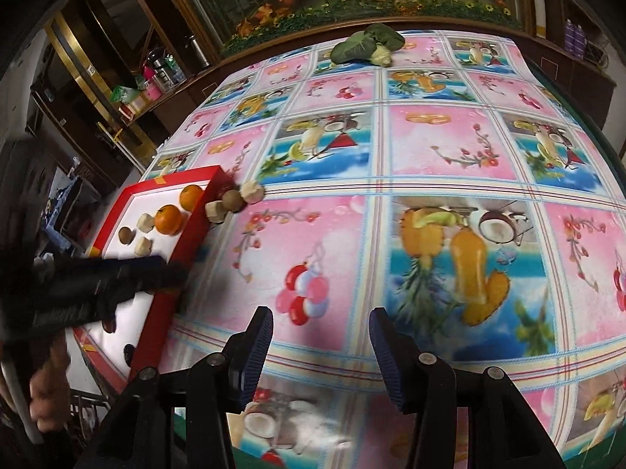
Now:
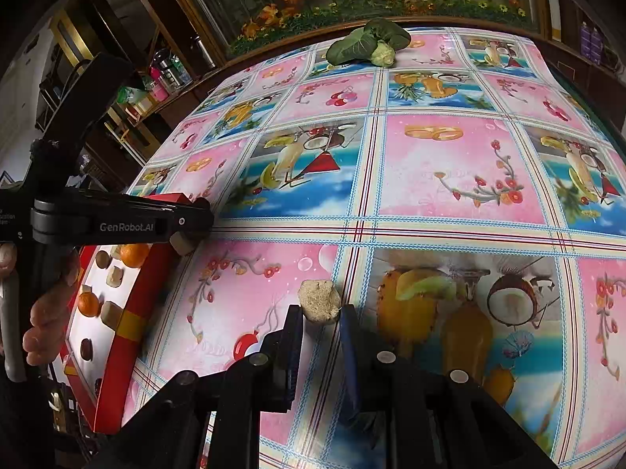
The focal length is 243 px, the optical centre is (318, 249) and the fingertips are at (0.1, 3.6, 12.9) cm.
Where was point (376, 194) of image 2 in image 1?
[389, 161]
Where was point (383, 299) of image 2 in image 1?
[404, 228]
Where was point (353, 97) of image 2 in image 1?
[359, 91]
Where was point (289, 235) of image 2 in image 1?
[323, 192]
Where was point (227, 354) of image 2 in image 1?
[279, 285]
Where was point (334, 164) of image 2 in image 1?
[352, 141]
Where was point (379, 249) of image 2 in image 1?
[396, 197]
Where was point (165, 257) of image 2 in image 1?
[205, 219]
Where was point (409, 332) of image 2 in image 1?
[426, 248]
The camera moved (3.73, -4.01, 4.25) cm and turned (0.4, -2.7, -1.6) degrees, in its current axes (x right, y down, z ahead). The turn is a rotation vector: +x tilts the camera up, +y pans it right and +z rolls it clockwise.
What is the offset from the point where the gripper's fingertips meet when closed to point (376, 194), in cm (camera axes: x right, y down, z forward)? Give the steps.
In image 1: (389, 161)
Lens distortion: too large to triangulate
Estimated depth ≈ 16.6 cm
Right of the camera ≈ 4.1 cm
Down from the camera ≈ -3.9 cm
From the fingertips = (right, down, depth) − fingertips = (4.1, -3.9, 16.6) − (0.1, 3.6, 12.9) = (4.0, -7.5, 3.7) cm
Between the fingers? no
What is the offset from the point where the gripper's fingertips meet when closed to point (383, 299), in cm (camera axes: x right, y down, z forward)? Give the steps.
In image 1: (404, 228)
Lens distortion: small
With the camera's turn undone = (404, 228) rotated by (-0.4, 2.7, 1.6) degrees = (418, 232)
Disparity in y = 232 − 299 = -67 px
Pixels from centre = 232 − 249 = -17 px
Depth = (focal length × move down − pixels from centre × move ahead) / disparity = (243 × (-4.01) − (-17) × 4.25) / (-67) = (-974.43 − (-72.25)) / (-67) = -902.18 / (-67) = 13.5 cm
Right of the camera ≈ 3.7 cm
Down from the camera ≈ 2.9 cm
From the fingertips = (right, down, depth) − fingertips = (3.7, 2.9, 13.5) − (0.1, 3.6, 12.9) = (3.6, -0.7, 0.6) cm
Between the fingers? maybe
